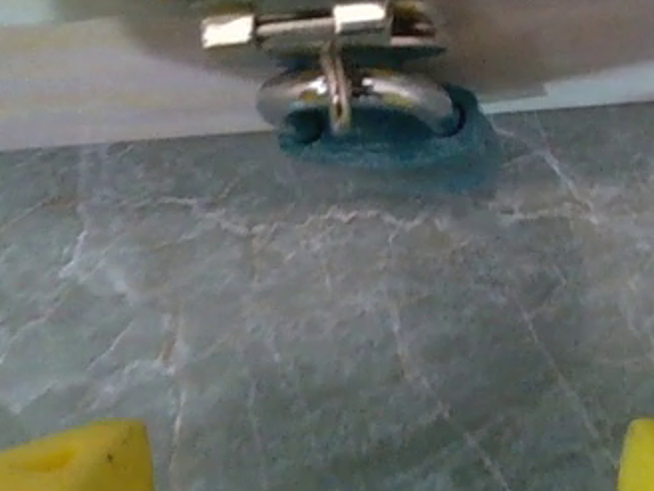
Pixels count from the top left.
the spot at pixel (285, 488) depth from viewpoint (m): 0.130
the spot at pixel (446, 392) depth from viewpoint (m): 0.126
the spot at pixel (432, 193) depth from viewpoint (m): 0.127
